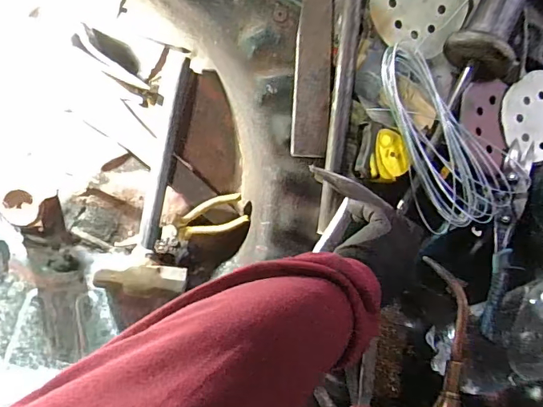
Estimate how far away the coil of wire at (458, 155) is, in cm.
52.8
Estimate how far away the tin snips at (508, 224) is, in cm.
51.9
